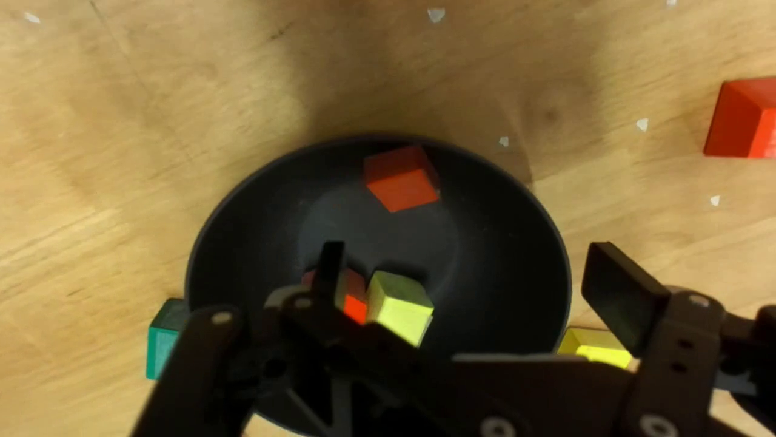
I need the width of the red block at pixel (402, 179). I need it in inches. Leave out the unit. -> 1.3
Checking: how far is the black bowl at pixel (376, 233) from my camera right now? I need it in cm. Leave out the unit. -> 25.2
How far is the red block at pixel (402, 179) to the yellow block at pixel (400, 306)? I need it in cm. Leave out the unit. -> 7.0
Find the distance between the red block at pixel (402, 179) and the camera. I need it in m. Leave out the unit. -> 0.201
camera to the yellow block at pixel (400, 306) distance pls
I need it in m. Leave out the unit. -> 0.232
